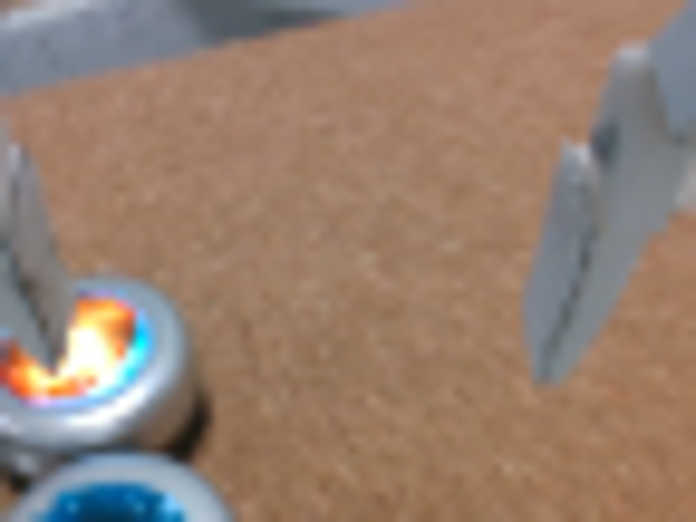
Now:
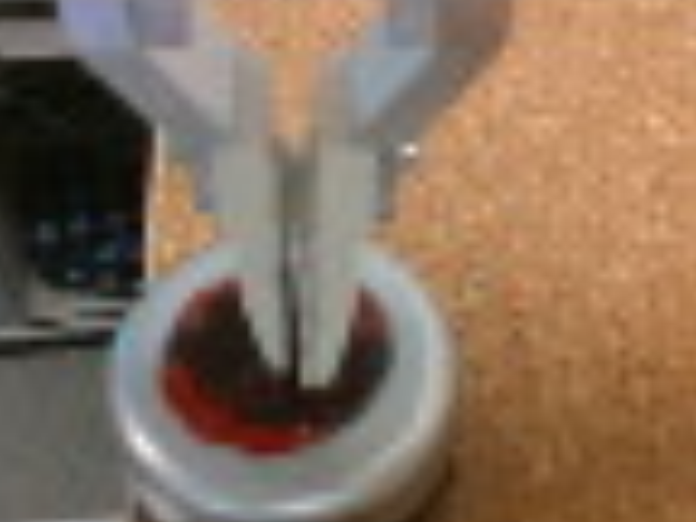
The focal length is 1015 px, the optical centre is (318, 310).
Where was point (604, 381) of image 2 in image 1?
[299, 350]
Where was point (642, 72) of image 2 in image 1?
[316, 162]
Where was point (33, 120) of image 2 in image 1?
out of view
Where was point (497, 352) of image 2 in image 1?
[232, 345]
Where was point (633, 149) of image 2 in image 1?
[312, 210]
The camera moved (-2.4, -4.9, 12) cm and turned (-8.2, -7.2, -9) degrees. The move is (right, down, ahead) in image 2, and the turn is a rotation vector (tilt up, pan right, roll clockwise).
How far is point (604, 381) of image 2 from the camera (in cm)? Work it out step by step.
Match in image 1: (299, 350)
Lens distortion: small
Corrected for the turn = (299, 350) rotated by (8.2, 7.2, 9) degrees = (432, 211)
Shift in x = 432 - 604 = -172 px
Pixels from centre = 432 - 318 = 114 px
Depth = (focal length * move right - pixels from centre * move ahead) / shift = (1015 * (-2.4) - 114 * 12) / (-172) = (-2436 - 1368) / (-172) = -3804 / (-172) = 22.1 cm
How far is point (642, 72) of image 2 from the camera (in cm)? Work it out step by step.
Match in image 1: (316, 162)
Lens distortion: small
Corrected for the turn = (316, 162) rotated by (8.2, 7.2, 9) degrees = (482, 20)
Shift in x = 482 - 642 = -160 px
Pixels from centre = 482 - 318 = 164 px
Depth = (focal length * move right - pixels from centre * move ahead) / shift = (1015 * (-2.4) - 164 * 12) / (-160) = (-2436 - 1968) / (-160) = -4404 / (-160) = 27.5 cm
